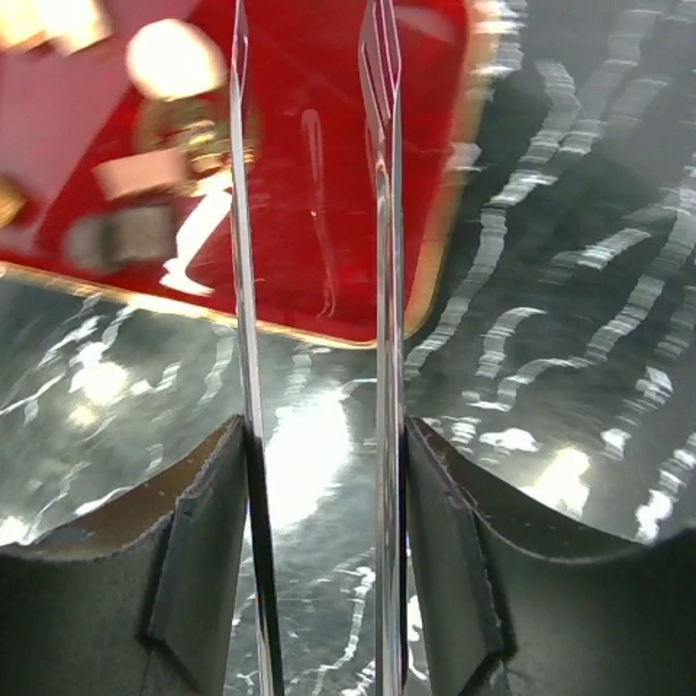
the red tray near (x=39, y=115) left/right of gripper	left
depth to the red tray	0.271 m
